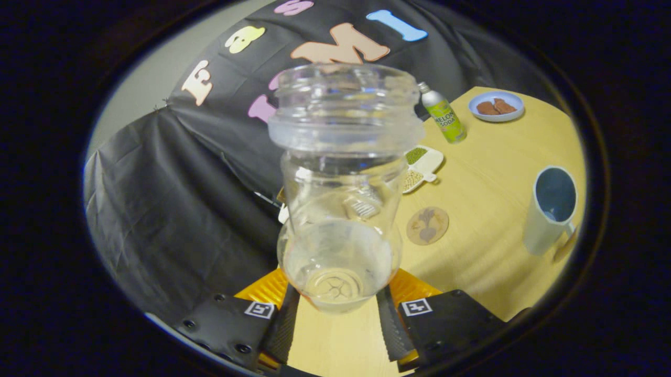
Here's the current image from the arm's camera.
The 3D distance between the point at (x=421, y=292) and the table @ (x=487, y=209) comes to 24 cm.
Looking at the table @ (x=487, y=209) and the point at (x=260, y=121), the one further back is the point at (x=260, y=121).
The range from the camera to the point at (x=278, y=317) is 6 cm.
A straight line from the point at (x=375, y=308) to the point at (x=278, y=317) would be 24 cm long.
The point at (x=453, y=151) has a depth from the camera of 38 cm.
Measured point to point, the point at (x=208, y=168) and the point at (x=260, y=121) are 38 cm apart.
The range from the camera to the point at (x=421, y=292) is 8 cm.
